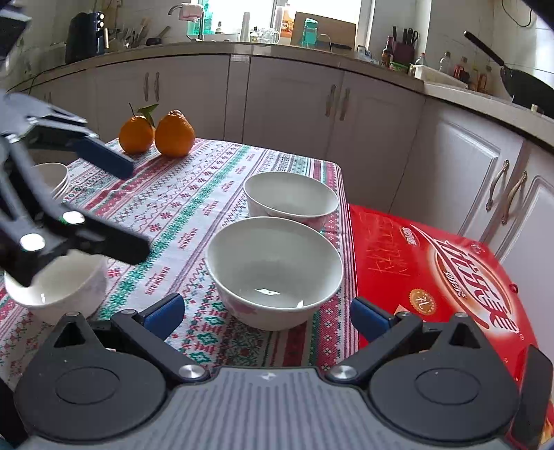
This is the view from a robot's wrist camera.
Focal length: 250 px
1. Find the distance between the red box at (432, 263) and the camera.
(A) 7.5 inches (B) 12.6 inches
B
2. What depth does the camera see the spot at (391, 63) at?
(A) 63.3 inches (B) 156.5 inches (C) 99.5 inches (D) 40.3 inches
D
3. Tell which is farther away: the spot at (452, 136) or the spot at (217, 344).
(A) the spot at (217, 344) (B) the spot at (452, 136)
B
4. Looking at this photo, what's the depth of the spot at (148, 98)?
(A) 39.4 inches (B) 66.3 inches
A
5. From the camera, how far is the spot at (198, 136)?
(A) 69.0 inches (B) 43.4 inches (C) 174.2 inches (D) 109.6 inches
B
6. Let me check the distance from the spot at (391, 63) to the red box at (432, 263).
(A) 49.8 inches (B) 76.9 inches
A
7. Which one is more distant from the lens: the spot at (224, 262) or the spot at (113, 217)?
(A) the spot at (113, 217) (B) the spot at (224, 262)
A
